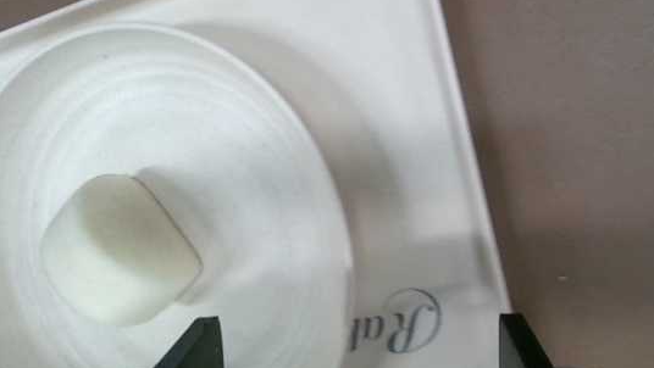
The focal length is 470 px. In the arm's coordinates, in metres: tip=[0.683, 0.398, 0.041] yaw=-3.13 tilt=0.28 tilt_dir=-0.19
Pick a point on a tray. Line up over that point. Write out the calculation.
Tray: pixel (414, 163)
Spot straight below the gripper: (389, 286)
Gap right in the image ≈ 0.012 m
Gap up in the image ≈ 0.052 m
Image right, in the arm's axes = (cos(yaw), sin(yaw)) = (cos(-3.13), sin(-3.13)) = (-1.000, -0.012)
Image up, in the arm's axes = (-sin(yaw), cos(yaw)) = (0.012, -1.000)
Move = gap right × image right + gap up × image up = 0.012 × (-1.000, -0.012) + 0.052 × (0.012, -1.000) = (-0.011, -0.052) m
Target = tip + move = (0.683, 0.398) + (-0.011, -0.052) = (0.672, 0.346) m
Length of the move = √((-0.011)² + (-0.052)²) = 0.053 m
Already lined up (within 0.02 m)? 0.053 ≥ 0.02, so no
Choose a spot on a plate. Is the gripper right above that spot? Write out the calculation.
Plate: pixel (269, 223)
Spot straight below the gripper: (389, 286)
Gap right in the image ≈ -0.054 m
Gap up in the image ≈ 0.026 m
Image right, in the arm's axes = (cos(yaw), sin(yaw)) = (cos(-3.13), sin(-3.13)) = (-1.000, -0.012)
Image up, in the arm's axes = (-sin(yaw), cos(yaw)) = (0.012, -1.000)
Move = gap right × image right + gap up × image up = -0.054 × (-1.000, -0.012) + 0.026 × (0.012, -1.000) = (0.054, -0.025) m
Target = tip + move = (0.683, 0.398) + (0.054, -0.025) = (0.737, 0.373) m
Length of the move = √(0.054² + (-0.025)²) = 0.060 m
Lined up (within 0.02 m)? 0.060 ≥ 0.02, so no
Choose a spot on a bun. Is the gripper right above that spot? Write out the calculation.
Bun: pixel (118, 247)
Spot straight below the gripper: (389, 286)
Gap right in the image ≈ -0.098 m
Gap up in the image ≈ 0.022 m
Image right, in the arm's axes = (cos(yaw), sin(yaw)) = (cos(-3.13), sin(-3.13)) = (-1.000, -0.012)
Image up, in the arm's axes = (-sin(yaw), cos(yaw)) = (0.012, -1.000)
Move = gap right × image right + gap up × image up = -0.098 × (-1.000, -0.012) + 0.022 × (0.012, -1.000) = (0.098, -0.021) m
Target = tip + move = (0.683, 0.398) + (0.098, -0.021) = (0.781, 0.377) m
Length of the move = √(0.098² + (-0.021)²) = 0.100 m
Lined up (within 0.02 m)? 0.100 ≥ 0.02, so no
